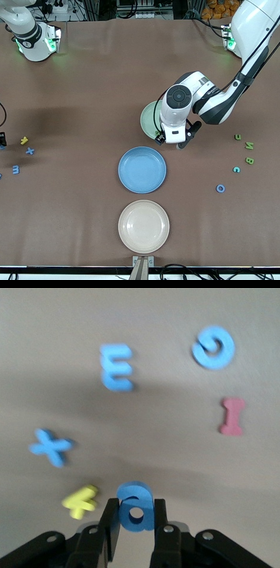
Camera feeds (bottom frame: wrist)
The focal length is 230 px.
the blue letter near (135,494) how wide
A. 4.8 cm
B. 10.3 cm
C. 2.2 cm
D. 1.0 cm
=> C
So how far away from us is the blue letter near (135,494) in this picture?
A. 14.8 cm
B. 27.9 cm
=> A
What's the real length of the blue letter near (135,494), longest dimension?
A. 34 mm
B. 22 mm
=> A
